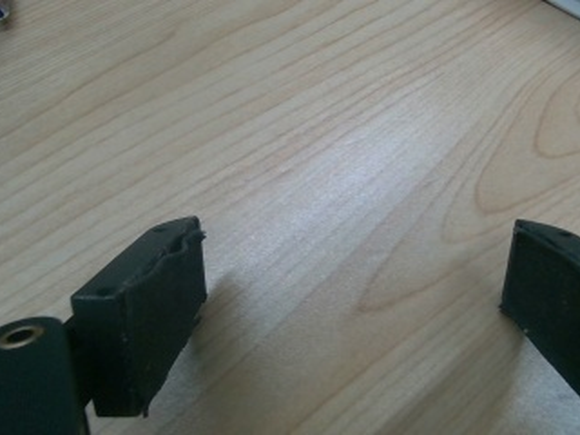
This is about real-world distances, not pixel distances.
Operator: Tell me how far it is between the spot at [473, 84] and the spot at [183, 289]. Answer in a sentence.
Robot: A string stretched from the spot at [473, 84] to the spot at [183, 289] would measure 11.8 cm.
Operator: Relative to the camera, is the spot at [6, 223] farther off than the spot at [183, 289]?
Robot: yes
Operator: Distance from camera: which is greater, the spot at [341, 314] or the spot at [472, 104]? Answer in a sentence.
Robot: As for the spot at [341, 314] and the spot at [472, 104], the farther away is the spot at [472, 104].
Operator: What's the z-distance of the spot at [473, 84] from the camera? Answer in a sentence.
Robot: The z-distance from the camera to the spot at [473, 84] is 13.4 cm.
